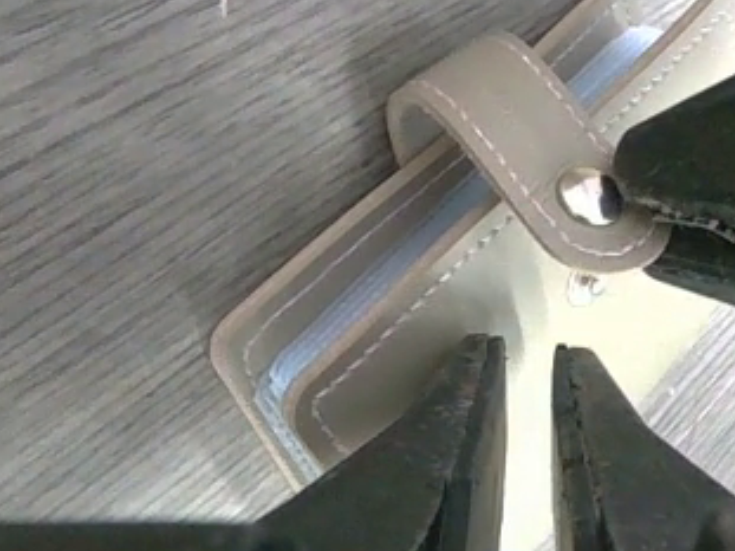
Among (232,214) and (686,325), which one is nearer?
(232,214)

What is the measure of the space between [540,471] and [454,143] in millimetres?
63

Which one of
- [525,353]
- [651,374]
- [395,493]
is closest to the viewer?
[395,493]

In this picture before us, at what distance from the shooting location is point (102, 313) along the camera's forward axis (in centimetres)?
13.3

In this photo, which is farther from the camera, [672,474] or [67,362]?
[67,362]

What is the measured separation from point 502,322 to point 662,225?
0.028 meters

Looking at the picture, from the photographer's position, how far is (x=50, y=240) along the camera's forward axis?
0.410 ft

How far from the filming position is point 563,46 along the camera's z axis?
0.173m

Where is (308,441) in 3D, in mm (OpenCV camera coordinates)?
(-7, 21, 137)

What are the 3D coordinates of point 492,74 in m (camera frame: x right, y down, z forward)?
(0.018, -0.029, 0.144)

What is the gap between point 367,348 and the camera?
13.6 centimetres

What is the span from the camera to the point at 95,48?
122 mm

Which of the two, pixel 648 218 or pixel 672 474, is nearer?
pixel 672 474

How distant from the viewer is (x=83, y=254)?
128mm

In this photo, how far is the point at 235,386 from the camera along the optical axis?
0.144 m

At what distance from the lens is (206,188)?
13.8 cm

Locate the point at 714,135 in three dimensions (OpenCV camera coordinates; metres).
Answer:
(0.045, -0.018, 0.126)

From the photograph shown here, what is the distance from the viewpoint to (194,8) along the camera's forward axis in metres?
0.128

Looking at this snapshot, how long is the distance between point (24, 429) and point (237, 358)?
2.7 cm

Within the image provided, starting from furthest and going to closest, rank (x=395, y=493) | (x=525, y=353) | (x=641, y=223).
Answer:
(x=525, y=353)
(x=641, y=223)
(x=395, y=493)

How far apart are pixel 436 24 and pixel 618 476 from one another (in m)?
0.090

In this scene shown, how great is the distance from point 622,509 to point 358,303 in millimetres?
69

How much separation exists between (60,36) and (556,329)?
0.083 metres
